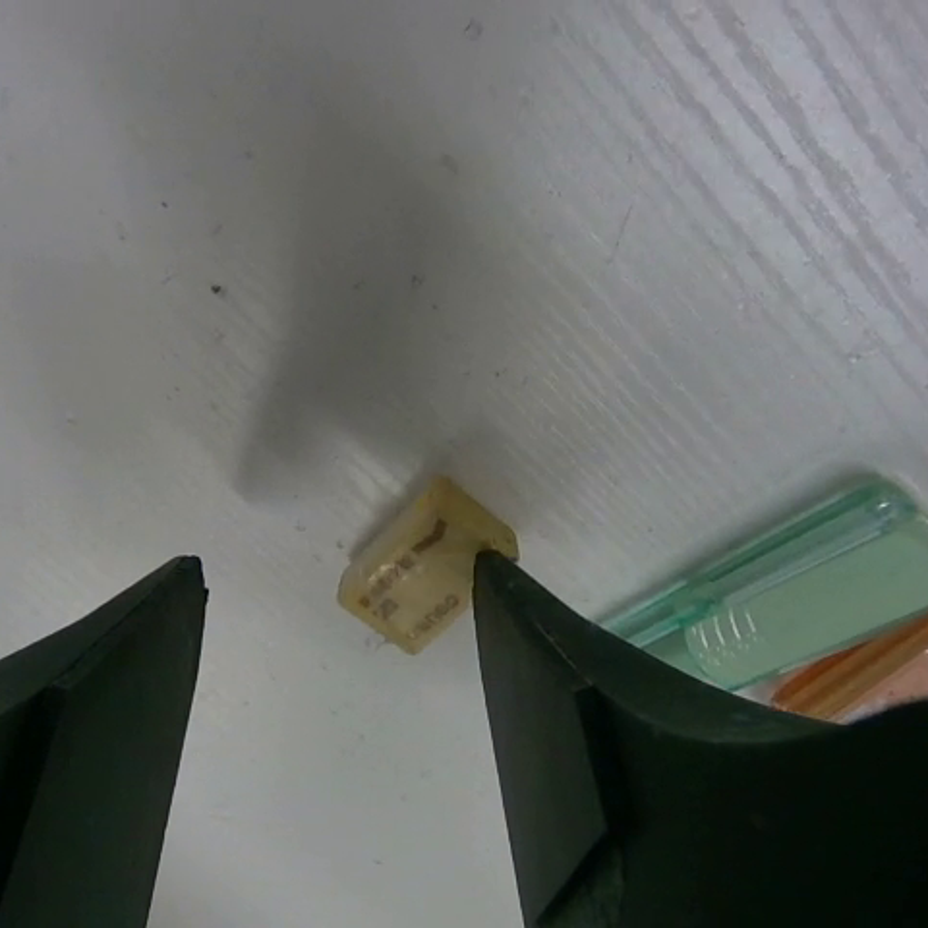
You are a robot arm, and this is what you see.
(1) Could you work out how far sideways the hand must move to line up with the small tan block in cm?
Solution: 1.7 to the right
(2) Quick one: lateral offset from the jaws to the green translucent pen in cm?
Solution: 8.6 to the right
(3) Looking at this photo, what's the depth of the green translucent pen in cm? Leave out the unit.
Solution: 14.1
